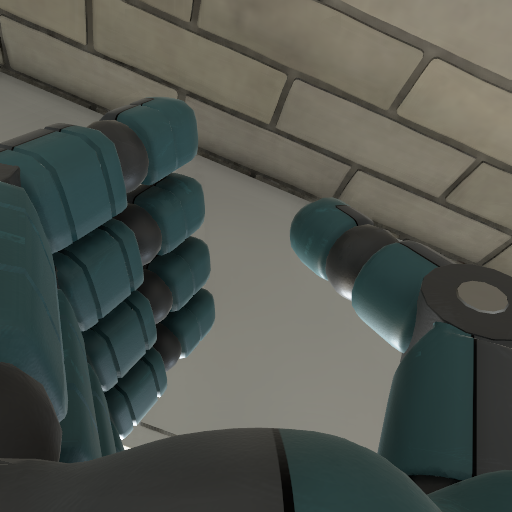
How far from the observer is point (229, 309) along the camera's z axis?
16.22 inches

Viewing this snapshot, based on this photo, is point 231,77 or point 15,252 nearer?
point 15,252

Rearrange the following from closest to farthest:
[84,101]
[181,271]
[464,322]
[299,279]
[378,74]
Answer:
[464,322] → [181,271] → [378,74] → [299,279] → [84,101]

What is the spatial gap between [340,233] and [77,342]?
9.4 centimetres

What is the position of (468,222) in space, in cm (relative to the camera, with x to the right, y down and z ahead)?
(24.9, -3.9, 48.8)

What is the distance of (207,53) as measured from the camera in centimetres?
41.2

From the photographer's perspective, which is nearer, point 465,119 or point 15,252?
point 15,252

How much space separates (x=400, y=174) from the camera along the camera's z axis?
46.1cm

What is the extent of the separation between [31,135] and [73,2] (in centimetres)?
38.9

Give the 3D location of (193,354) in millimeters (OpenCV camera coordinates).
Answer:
(-57, 89, 377)

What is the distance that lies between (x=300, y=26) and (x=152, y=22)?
145mm

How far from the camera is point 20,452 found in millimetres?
47

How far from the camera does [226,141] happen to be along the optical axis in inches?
19.27

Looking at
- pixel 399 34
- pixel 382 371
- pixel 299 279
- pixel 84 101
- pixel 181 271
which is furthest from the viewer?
pixel 84 101

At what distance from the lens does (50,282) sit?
82 mm

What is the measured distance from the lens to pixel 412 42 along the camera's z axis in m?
0.359

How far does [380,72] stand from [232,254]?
0.747ft

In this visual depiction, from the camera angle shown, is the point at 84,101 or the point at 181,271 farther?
the point at 84,101

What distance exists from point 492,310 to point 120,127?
0.376 feet

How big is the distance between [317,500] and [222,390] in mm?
355

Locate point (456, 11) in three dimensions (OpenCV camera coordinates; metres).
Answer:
(0.159, -0.194, 0.330)

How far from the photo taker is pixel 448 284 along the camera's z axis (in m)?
0.119

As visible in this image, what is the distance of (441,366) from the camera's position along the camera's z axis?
96mm
